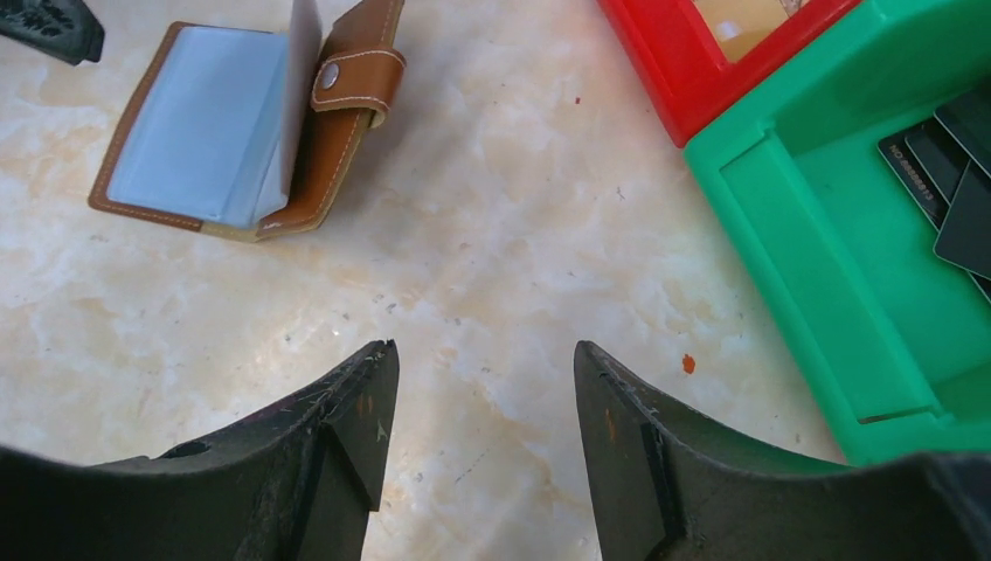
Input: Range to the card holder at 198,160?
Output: 8.9 inches
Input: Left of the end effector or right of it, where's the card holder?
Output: left
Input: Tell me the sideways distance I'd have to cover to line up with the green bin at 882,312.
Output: 4.6 inches right
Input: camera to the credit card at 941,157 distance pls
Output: 7.5 inches
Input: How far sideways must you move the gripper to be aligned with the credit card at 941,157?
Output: 6.9 inches right
